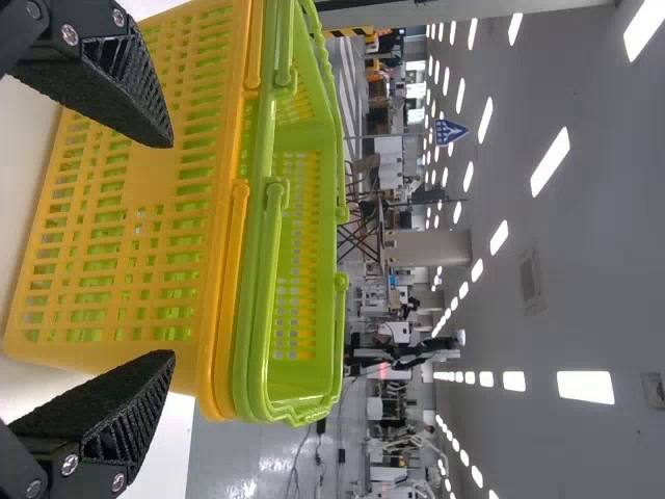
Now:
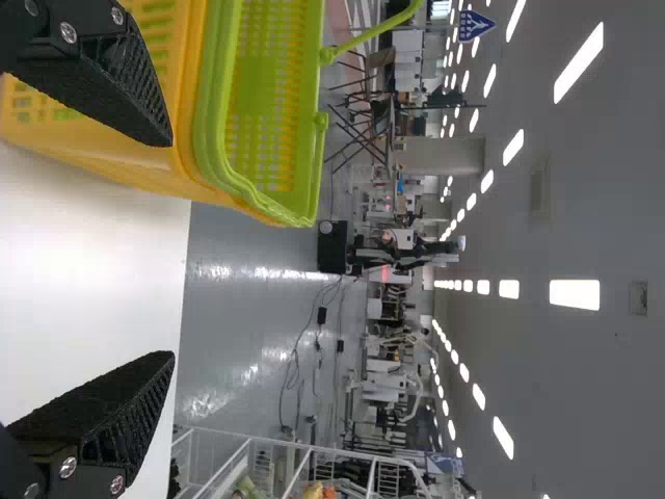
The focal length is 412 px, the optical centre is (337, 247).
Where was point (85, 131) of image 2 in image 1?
[101, 357]
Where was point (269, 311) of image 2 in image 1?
[266, 426]
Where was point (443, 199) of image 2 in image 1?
[434, 287]
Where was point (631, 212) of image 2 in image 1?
[627, 300]
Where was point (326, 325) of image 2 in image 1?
[326, 434]
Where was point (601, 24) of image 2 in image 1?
[564, 128]
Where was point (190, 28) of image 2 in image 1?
[226, 254]
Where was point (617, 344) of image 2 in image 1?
[642, 443]
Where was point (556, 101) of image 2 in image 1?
[534, 194]
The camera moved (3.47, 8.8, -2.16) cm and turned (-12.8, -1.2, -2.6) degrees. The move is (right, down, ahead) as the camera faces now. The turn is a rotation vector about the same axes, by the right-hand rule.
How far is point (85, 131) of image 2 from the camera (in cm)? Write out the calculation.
In image 1: (101, 357)
Lens distortion: small
With the camera's turn undone = (101, 357) rotated by (12.8, 1.2, 2.6) degrees = (117, 252)
Disparity in y = 252 − 131 = 121 px
Pixels from centre = 252 − 247 = 5 px
Depth = (focal length × move down − pixels from centre × move ahead) / disparity = (412 × 8.8 − 5 × (-2.16)) / 121 = (3625.6 − (-10.8)) / 121 = 3636.4 / 121 = 30.1 cm
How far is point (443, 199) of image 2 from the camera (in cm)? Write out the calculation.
In image 1: (434, 287)
Lens distortion: small
With the camera's turn undone = (434, 287) rotated by (12.8, 1.2, 2.6) degrees = (444, 199)
Disparity in x = 444 − 443 = 1 px, too small to triangulate
Depth ≈ 854.0 cm
